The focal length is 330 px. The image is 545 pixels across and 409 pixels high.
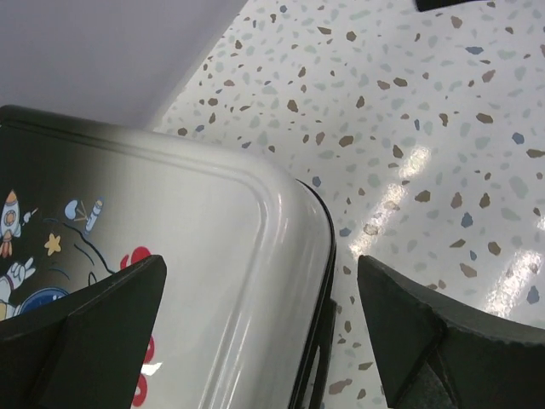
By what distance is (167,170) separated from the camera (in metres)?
0.25

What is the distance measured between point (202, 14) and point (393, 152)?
392mm

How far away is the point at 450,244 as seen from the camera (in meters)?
0.40

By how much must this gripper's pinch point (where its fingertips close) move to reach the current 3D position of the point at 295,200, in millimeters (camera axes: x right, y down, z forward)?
(20, -29, 76)

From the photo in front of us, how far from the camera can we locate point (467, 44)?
0.45m

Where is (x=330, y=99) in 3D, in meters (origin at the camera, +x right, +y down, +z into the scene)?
(0.078, -0.159, 0.489)

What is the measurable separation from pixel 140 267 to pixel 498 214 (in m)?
0.41

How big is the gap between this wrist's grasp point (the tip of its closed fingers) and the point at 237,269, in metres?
0.07

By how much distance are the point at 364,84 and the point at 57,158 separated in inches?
15.54

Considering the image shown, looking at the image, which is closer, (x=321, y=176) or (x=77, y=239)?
(x=77, y=239)

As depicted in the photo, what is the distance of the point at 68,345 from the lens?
0.08m

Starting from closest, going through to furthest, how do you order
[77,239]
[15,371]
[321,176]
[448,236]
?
1. [15,371]
2. [77,239]
3. [448,236]
4. [321,176]

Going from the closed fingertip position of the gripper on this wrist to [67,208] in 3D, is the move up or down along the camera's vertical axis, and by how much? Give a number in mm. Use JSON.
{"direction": "up", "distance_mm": 23}

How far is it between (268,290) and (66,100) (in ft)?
1.41

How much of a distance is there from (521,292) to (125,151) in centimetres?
42.8

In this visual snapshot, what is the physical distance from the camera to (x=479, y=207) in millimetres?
396

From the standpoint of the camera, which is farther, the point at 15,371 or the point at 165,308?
the point at 165,308

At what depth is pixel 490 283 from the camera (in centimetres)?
37.4

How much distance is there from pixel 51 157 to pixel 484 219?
462 millimetres

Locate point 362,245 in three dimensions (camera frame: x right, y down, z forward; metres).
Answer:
(0.108, 0.049, 0.424)

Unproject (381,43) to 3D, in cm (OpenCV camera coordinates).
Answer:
(15.4, -24.3, 48.8)

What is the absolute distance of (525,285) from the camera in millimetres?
364

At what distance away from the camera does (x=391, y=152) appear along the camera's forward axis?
444mm

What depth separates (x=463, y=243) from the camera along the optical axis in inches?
15.42

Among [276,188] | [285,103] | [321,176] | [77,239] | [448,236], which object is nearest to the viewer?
[276,188]

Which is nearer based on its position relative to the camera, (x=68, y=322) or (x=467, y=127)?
(x=68, y=322)

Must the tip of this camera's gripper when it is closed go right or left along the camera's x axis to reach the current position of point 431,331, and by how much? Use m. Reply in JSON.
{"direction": "right", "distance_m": 0.045}
